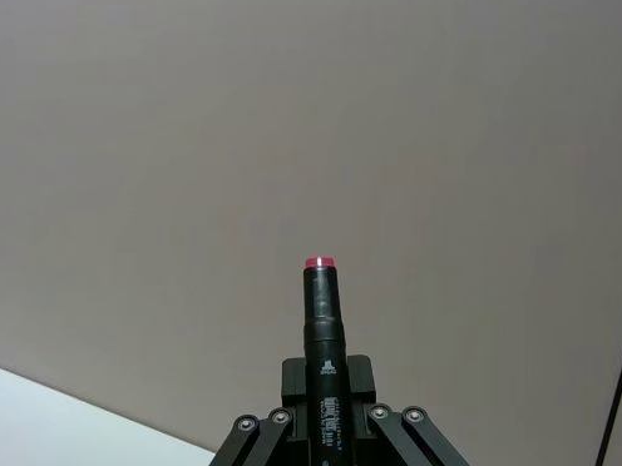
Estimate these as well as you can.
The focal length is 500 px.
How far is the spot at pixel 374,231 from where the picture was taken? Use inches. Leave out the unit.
14.4
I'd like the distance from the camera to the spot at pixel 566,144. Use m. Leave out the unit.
0.306
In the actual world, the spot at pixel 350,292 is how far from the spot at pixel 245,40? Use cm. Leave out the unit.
21.0
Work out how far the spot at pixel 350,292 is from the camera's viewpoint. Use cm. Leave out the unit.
38.2
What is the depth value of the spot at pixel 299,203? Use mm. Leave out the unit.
384
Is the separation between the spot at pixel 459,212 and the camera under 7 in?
nope
